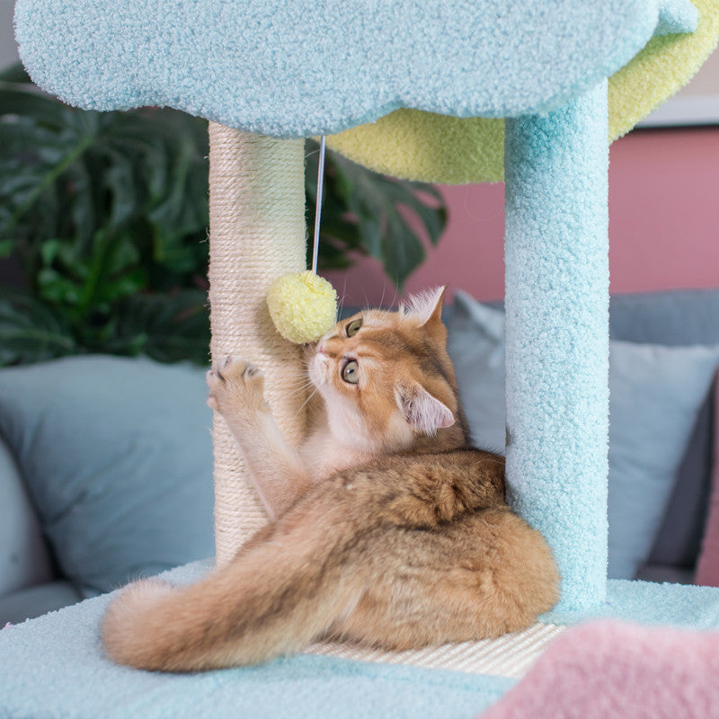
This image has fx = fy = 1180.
Please tell me the depth of the hanging pom pom toy as seen from the camera. Tell me briefly.
Answer:
Approximately 96 cm.
Please tell me the depth of the hanging string as seen from the camera. Tell me briefly.
Answer:
Approximately 99 cm.
Please tell me the depth of the point at <172, 27> as seen from the camera. Tell me briefly.
Answer:
Approximately 81 cm.
Please tell me the depth of the point at <327, 54> as seen from the camera. Tell me briefly.
Answer:
Approximately 78 cm.
Please tell me the depth of the point at <339, 609> as seen from the camera. Tell me briefly.
Answer:
Approximately 81 cm.
Please tell me the depth of the point at <115, 59> as seen from the camera. Tell me briefly.
Answer:
Approximately 83 cm.
Estimate how far the hanging string near <319, 207> lies from the hanging pom pom toy near <305, 291> in the physical scene. Tell me briefly.
Answer:
Best guess: 8 cm.
how far between the point at <327, 54> and the point at <339, 609>
Tell me briefly.
Answer:
Somewhere around 37 cm.
